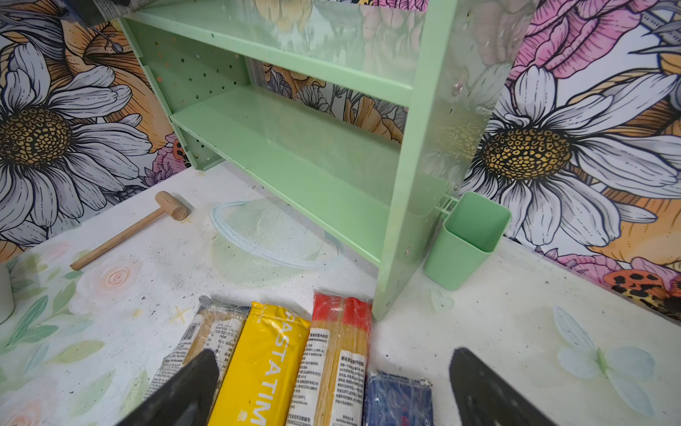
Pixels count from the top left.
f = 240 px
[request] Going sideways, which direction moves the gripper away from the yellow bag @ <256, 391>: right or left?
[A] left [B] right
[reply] [B]
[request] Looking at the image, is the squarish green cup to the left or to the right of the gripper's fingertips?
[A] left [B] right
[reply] [B]
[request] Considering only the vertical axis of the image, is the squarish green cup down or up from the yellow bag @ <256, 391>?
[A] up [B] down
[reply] [A]
